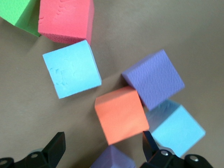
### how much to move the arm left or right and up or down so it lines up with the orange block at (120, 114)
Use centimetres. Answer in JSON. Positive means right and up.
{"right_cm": 2.2, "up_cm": 1.5}

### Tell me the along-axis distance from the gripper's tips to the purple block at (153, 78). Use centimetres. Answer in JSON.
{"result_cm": 2.7}

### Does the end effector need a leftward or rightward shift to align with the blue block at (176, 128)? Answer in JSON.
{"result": "right"}

